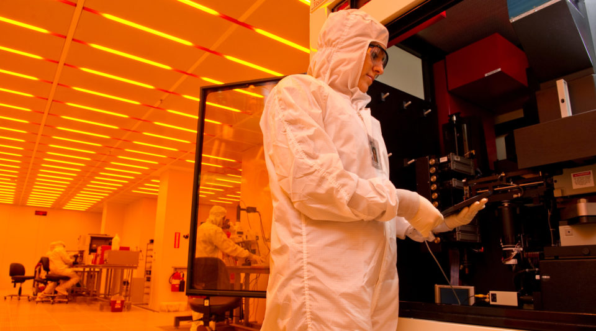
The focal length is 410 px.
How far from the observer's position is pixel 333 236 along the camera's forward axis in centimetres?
111

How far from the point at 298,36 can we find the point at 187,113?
2599 millimetres

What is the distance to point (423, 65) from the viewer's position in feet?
9.35

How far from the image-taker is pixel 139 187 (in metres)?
11.1

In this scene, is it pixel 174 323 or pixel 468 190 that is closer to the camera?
pixel 468 190

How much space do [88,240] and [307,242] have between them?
11275 mm

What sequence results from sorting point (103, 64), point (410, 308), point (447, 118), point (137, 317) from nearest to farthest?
point (410, 308) < point (447, 118) < point (103, 64) < point (137, 317)

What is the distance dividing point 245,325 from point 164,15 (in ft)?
11.0

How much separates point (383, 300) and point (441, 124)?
1784 millimetres

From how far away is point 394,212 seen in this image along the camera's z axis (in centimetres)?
111

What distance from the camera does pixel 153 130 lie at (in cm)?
663

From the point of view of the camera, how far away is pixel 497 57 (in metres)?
2.60

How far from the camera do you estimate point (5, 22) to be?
12.6 feet

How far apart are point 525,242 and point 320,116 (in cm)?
139

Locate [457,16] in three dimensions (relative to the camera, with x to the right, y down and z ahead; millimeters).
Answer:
(1060, -988, 2689)

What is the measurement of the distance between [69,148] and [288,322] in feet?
26.5

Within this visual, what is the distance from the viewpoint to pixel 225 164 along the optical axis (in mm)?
2693

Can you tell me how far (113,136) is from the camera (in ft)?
23.0

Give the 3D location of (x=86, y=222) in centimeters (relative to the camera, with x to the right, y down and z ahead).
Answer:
(-887, 240, 1702)

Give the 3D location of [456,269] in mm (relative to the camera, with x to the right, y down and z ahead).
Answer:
(911, 601, 2338)

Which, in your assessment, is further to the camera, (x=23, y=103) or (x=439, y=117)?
(x=23, y=103)

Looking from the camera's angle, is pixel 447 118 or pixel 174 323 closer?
pixel 447 118

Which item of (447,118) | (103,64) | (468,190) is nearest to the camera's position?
(468,190)
